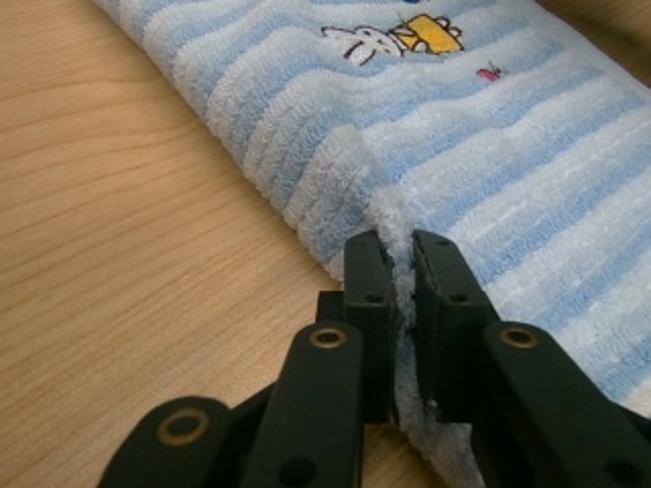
- Along the viewing direction, how far away is the point at 149,218?
- Approx. 124 millimeters.
- Depth of the small cartoon embroidery near 397,35 from the viewer?
- Approx. 156 millimeters.
- Estimate, in the real 3D scene, the distance from the point at 401,39 to the point at 249,149.
- Approx. 82 millimeters.
- What distance separates the point at 188,242 from the camera?
- Approx. 121 millimeters.
- Estimate the distance between the camera and the point at 534,263.
- Approx. 103 millimeters.
